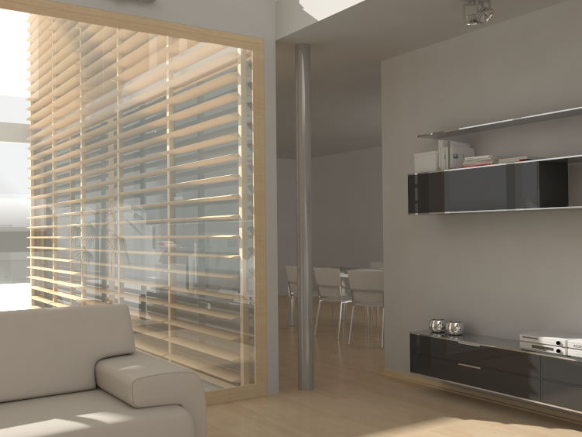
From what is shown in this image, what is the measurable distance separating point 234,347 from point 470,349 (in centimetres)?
169

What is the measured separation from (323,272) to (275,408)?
332cm

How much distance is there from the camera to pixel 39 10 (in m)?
4.37

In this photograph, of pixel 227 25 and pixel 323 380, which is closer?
pixel 227 25

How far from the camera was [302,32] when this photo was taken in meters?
5.07

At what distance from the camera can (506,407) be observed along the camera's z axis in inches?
184

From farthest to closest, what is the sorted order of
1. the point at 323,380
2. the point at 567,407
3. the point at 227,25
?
the point at 323,380, the point at 227,25, the point at 567,407

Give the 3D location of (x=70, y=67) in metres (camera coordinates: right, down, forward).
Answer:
(-1.41, -0.97, 4.47)

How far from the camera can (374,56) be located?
19.0 feet

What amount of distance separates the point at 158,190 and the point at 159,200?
0.07 m

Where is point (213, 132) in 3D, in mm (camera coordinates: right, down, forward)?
(-560, -623, 4996)

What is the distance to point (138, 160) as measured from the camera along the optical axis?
4.69 metres

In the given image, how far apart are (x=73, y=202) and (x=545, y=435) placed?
128 inches

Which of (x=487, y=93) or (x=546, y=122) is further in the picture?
(x=487, y=93)

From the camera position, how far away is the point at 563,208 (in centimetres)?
406

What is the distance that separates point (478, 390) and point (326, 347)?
2.53 meters

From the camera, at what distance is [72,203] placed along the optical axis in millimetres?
4450

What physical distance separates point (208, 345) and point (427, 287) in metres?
1.79

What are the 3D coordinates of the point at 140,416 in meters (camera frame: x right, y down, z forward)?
(-0.67, 0.88, 3.08)

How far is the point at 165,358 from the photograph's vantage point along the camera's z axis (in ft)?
15.6

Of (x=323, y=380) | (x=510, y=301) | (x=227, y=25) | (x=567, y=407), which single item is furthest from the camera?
(x=323, y=380)

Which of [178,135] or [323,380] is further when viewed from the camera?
[323,380]

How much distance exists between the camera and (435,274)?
17.6 feet
